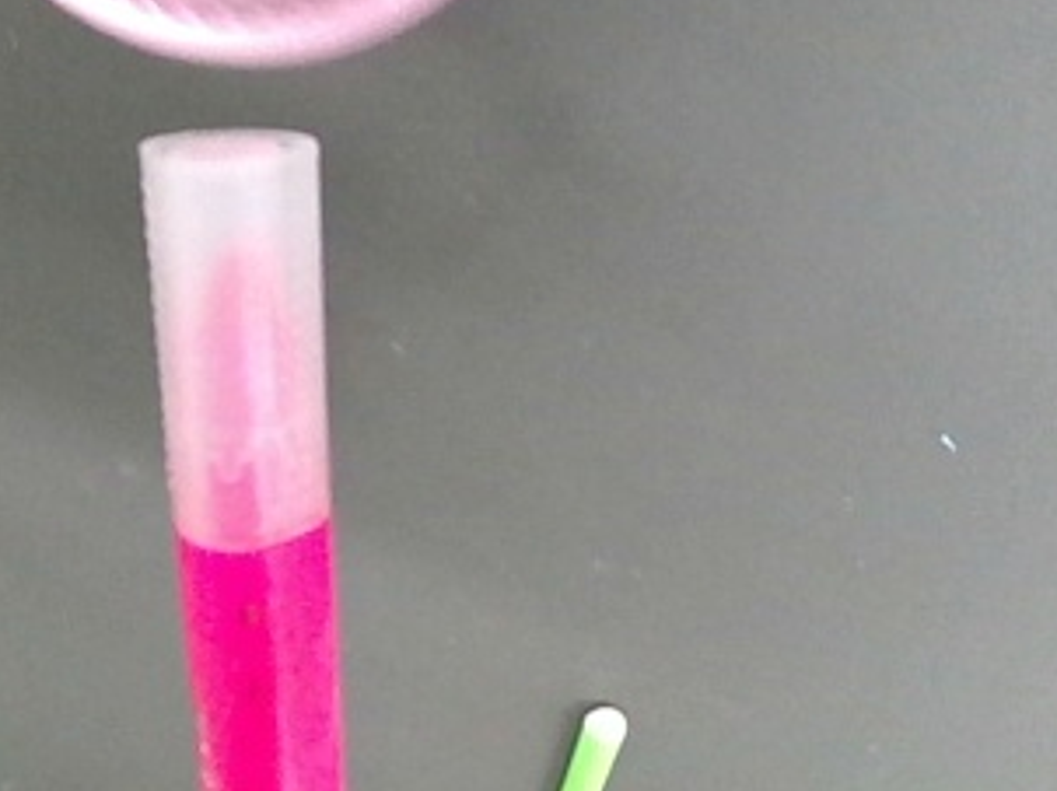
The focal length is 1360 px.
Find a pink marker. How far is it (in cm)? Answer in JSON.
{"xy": [232, 201], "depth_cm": 11.4}
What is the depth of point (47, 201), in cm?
34.1
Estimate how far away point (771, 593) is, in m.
0.46
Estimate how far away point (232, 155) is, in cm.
11.5
